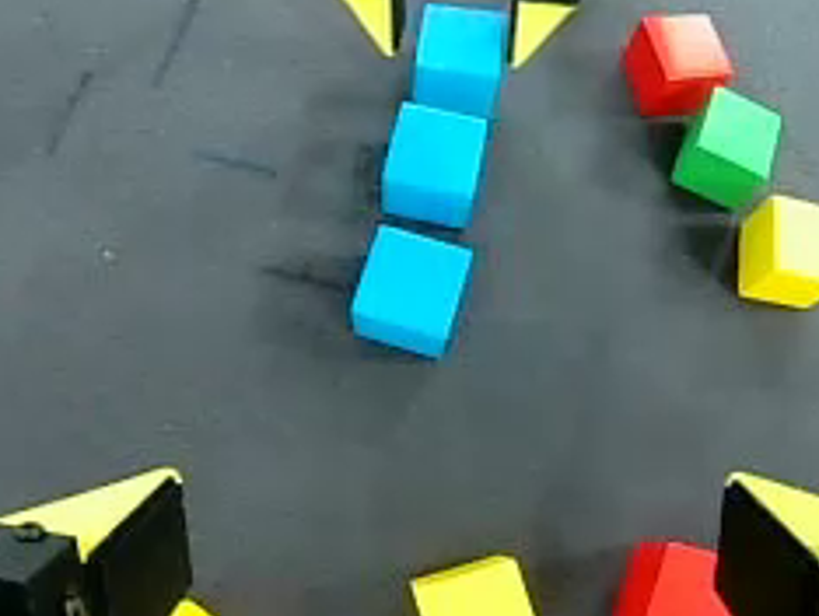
Q1. If fog creeps into the image from the bottom edge, which of the blue cube at (411, 278) or the yellow cube at (474, 610) is swallowed first?
A1. the yellow cube

Q2. To slide the blue cube at (411, 278) until it touches the green cube at (722, 166), which way, right or left, must the blue cube at (411, 278) be pushed as seen in the image?
A2. right

Q3. In the camera image, the blue cube at (411, 278) is absent from which side of the green cube at (722, 166): left or right?
A3. right

